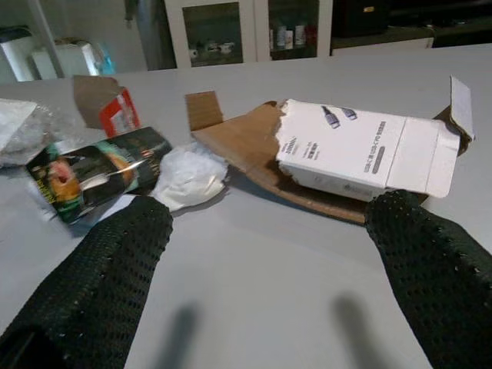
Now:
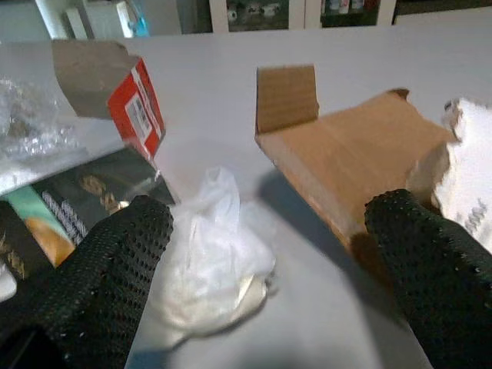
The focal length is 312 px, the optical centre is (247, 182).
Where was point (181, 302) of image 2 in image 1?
[182, 185]
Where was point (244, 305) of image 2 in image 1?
[211, 189]
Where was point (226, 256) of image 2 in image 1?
[201, 164]
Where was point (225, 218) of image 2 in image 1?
[200, 151]
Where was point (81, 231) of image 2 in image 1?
[130, 160]
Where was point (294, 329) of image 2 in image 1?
[236, 198]
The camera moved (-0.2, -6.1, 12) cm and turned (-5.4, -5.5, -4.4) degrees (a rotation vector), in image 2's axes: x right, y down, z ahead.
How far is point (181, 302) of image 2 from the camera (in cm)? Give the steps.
In image 1: (182, 185)
Lens distortion: small
Corrected for the turn = (182, 185) rotated by (5.4, 5.5, 4.4) degrees = (214, 152)
Disparity in y = 152 - 302 = -150 px
Pixels from centre = 152 - 182 = -30 px
Depth = (focal length × move down - pixels from centre × move ahead) / disparity = (312 × (-6.1) - (-30) × 12) / (-150) = (-1903.2 - (-360)) / (-150) = -1543.2 / (-150) = 10.3 cm
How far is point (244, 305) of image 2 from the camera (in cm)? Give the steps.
In image 1: (211, 189)
Lens distortion: small
Corrected for the turn = (211, 189) rotated by (5.4, 5.5, 4.4) degrees = (242, 158)
Disparity in y = 158 - 305 = -147 px
Pixels from centre = 158 - 182 = -24 px
Depth = (focal length × move down - pixels from centre × move ahead) / disparity = (312 × (-6.1) - (-24) × 12) / (-147) = (-1903.2 - (-288)) / (-147) = -1615.2 / (-147) = 11.0 cm
